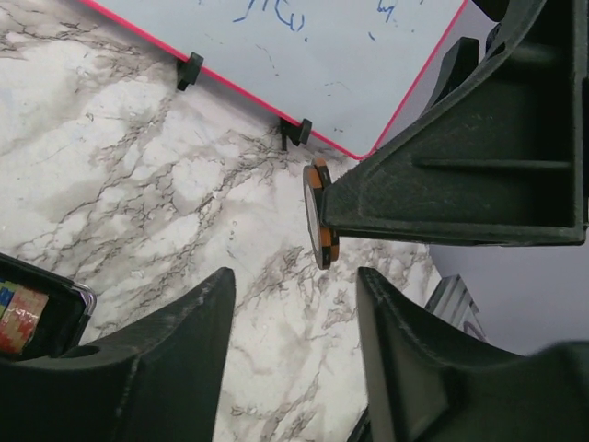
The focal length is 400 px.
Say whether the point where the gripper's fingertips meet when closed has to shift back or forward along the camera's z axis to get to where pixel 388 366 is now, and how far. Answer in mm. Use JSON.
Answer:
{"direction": "back", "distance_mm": 64}

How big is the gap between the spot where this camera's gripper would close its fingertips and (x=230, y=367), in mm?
258

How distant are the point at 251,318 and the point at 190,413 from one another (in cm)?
32.2

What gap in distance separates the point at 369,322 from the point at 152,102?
1.227ft

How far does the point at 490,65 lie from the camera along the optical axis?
0.420 ft

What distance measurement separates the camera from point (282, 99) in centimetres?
48.6

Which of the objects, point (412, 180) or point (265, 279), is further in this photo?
point (265, 279)

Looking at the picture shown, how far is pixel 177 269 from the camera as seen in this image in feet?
1.208

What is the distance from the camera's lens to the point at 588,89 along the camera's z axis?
12.9 centimetres

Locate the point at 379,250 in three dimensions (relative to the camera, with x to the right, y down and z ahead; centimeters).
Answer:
(13.3, 4.7, 61.3)

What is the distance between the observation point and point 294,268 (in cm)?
47.3

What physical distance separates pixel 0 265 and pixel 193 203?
17.9 centimetres

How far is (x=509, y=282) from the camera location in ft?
2.336

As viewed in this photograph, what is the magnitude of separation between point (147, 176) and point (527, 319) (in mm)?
705

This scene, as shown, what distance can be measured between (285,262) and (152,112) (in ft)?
0.700

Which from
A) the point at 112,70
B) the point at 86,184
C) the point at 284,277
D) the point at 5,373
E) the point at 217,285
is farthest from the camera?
the point at 284,277

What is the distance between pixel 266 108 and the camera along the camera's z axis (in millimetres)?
484

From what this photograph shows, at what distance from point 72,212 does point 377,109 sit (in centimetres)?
39.3

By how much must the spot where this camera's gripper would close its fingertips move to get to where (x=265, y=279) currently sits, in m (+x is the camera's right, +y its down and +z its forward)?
(-0.032, 0.043, 0.288)

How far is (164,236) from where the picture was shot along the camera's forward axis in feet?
1.215

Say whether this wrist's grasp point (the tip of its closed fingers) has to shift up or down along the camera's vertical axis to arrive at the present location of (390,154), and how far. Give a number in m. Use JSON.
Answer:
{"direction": "up", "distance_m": 0.042}

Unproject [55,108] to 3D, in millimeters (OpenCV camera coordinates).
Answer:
(-198, -94, 341)

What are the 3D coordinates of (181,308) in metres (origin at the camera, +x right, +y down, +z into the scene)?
(-0.029, 0.022, 0.103)

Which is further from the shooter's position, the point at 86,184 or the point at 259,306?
the point at 259,306

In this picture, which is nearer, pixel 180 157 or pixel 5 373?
pixel 5 373

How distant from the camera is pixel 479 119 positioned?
131 millimetres

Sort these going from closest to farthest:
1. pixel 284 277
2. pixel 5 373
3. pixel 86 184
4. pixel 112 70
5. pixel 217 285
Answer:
1. pixel 5 373
2. pixel 217 285
3. pixel 86 184
4. pixel 112 70
5. pixel 284 277
